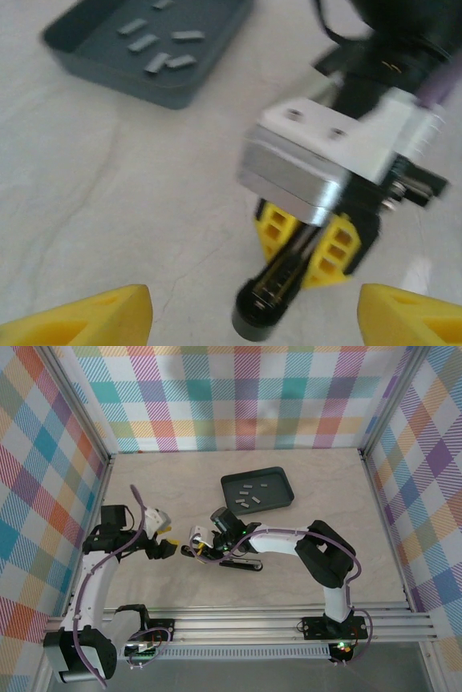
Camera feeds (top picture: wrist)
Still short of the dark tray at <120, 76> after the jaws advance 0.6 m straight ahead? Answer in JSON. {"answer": false}
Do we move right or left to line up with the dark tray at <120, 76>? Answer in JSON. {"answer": "left"}
